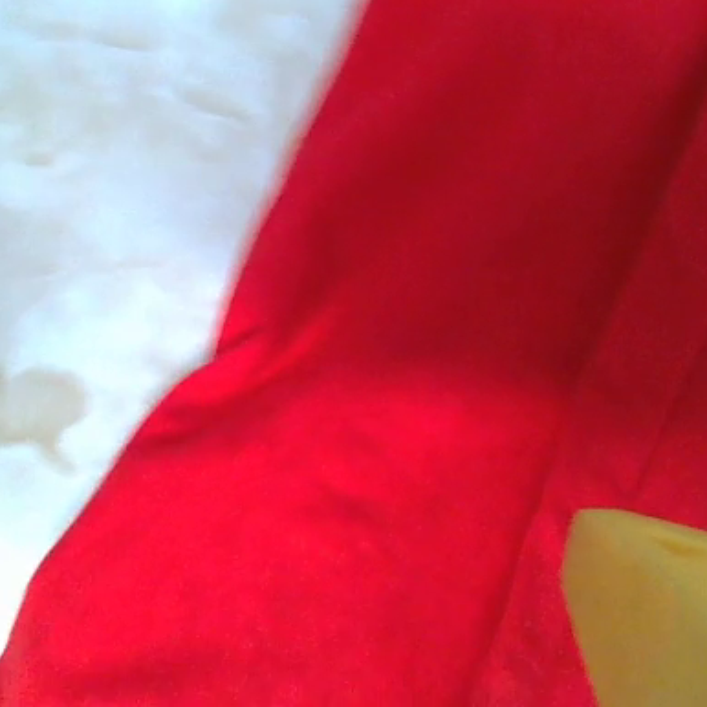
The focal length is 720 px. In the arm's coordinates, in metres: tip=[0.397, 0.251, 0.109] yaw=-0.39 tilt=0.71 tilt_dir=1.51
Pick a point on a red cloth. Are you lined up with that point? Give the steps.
Red cloth: pixel (543, 286)
Spot straight below the gripper: (357, 493)
Offset right in the image ≈ 0.045 m
Offset up in the image ≈ 0.048 m
Image right, in the arm's axes = (cos(yaw), sin(yaw)) = (cos(-0.39), sin(-0.39)) = (0.925, -0.380)
Image up, in the arm's axes = (-sin(yaw), cos(yaw)) = (0.380, 0.925)
Move = offset right · image right + offset up · image up = 0.045 · (0.925, -0.380) + 0.048 · (0.380, 0.925) = (0.060, 0.027) m
Target = tip + move = (0.397, 0.251) + (0.060, 0.027) = (0.457, 0.278) m
Distance to move = √(0.060² + 0.027²) = 0.066 m
Lined up (within 0.02 m)? 0.066 ≥ 0.02, so no
